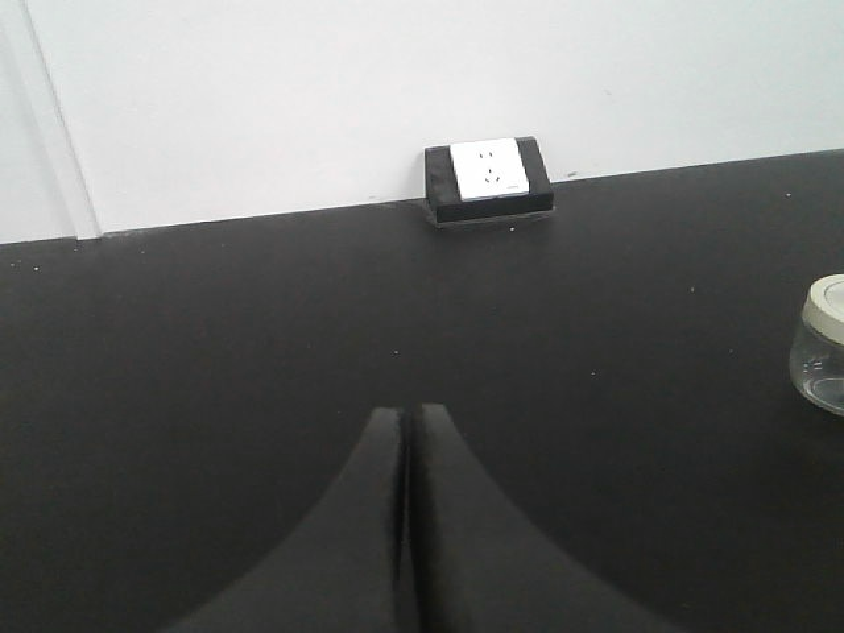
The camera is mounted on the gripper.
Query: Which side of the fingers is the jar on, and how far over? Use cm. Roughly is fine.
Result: 29 cm right.
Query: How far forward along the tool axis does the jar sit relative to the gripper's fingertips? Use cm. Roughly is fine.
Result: 30 cm.
